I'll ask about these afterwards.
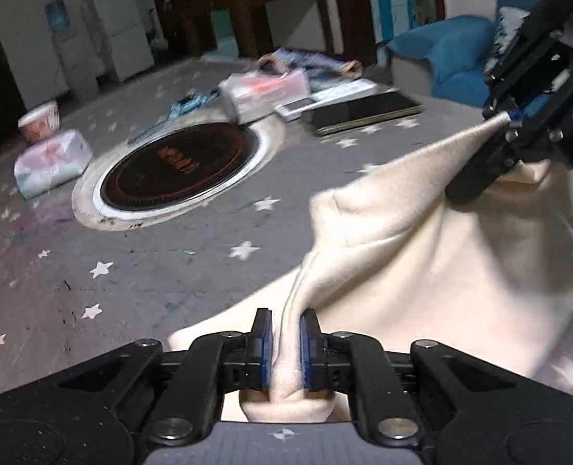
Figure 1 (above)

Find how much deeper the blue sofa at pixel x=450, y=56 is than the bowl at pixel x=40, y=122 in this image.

53.2 cm.

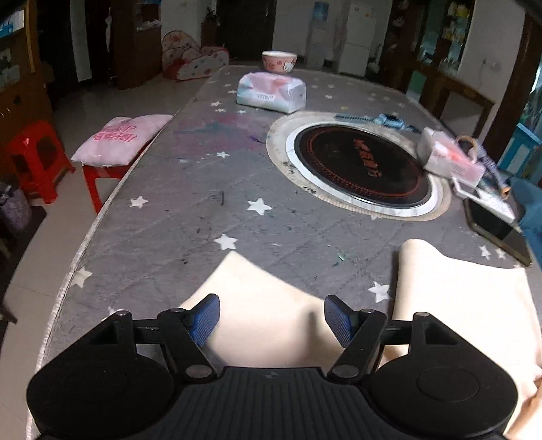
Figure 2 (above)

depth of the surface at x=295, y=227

25.0 cm.

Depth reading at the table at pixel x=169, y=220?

24.2 cm.

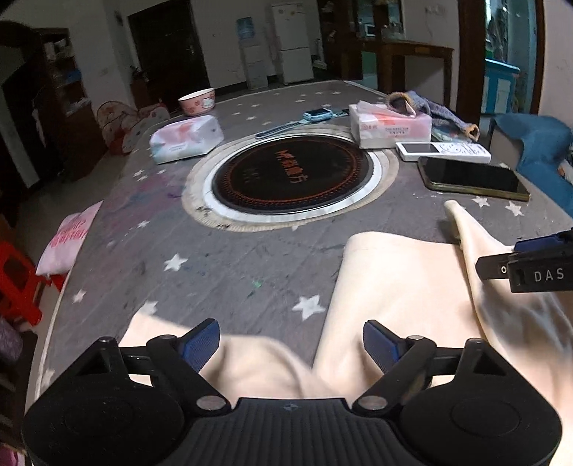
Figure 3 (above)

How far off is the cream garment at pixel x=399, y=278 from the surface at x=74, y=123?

385.8 cm.

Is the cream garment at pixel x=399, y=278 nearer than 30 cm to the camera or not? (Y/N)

Y.

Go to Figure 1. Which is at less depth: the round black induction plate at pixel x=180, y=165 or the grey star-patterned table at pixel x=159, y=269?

The grey star-patterned table.

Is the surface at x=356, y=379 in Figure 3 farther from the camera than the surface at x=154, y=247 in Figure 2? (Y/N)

N.

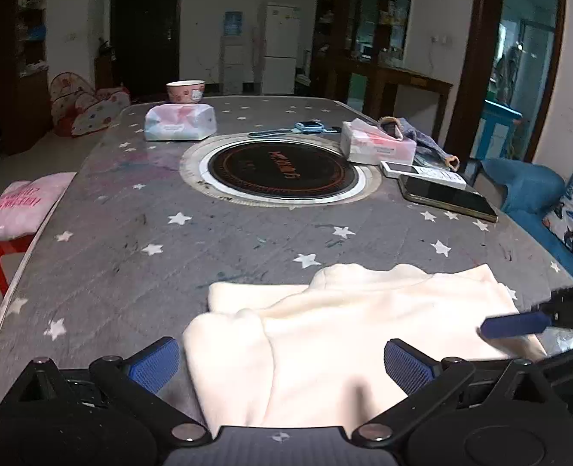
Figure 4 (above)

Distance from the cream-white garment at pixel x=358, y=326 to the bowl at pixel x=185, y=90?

82.3 cm.

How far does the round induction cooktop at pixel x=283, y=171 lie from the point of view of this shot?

47.5 cm.

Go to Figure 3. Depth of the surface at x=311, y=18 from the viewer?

349.4 cm.

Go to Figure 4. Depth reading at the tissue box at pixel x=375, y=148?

50.2 cm.

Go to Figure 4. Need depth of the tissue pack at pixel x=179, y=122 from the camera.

53.6 cm.

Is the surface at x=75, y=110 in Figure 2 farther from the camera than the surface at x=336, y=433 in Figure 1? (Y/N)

Y.

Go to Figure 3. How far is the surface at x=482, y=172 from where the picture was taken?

30.2 cm.

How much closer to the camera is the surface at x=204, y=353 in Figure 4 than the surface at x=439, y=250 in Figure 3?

4.7 cm.

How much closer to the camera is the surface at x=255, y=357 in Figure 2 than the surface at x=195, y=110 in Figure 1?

49.6 cm.

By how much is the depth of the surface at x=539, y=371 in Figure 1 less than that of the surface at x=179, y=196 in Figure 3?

18.3 cm.

